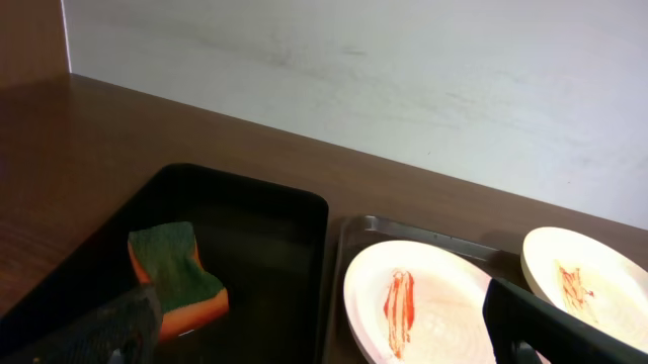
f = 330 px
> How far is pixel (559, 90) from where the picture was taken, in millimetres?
Somewhere near 538 millimetres.
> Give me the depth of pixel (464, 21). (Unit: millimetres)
Close to 509 millimetres.
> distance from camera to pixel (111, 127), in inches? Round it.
I'd estimate 19 inches.
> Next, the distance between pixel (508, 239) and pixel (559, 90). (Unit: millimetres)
Roughly 270 millimetres.
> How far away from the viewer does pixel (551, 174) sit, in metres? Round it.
Estimated at 0.61 metres.
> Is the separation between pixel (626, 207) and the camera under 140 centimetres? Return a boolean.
true
